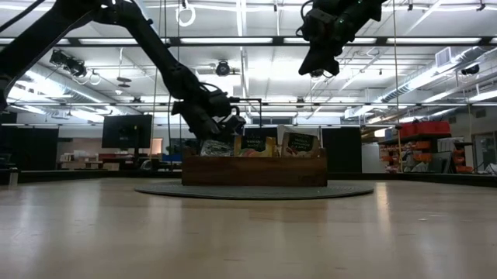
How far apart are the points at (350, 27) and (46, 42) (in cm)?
58.3
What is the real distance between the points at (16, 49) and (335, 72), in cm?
62.5
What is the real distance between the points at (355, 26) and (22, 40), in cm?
62.6
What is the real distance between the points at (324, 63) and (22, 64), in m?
0.57
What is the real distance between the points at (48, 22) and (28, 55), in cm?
7.1
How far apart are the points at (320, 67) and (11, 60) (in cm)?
57.3
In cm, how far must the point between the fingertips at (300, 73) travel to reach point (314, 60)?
4.1
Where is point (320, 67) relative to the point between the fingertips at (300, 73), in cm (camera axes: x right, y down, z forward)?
4.6, -1.4, -0.1
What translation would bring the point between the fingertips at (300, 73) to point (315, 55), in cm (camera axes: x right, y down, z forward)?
3.1, -3.5, -1.7
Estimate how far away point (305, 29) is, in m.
0.59
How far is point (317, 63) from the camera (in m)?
0.56
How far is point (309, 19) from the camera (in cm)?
51.8
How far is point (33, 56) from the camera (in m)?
0.43
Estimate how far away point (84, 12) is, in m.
0.47
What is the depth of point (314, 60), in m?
0.56
